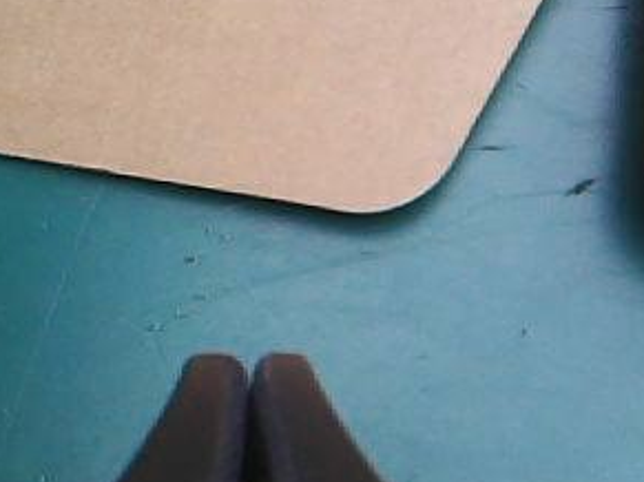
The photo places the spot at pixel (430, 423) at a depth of 8.3 inches.
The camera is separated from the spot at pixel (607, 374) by 8.3 inches.
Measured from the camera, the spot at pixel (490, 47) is 8.9 inches away.
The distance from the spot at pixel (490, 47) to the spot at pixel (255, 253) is 2.5 inches.
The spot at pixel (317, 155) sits 8.7 inches from the camera.
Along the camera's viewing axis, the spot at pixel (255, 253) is 8.6 inches out.
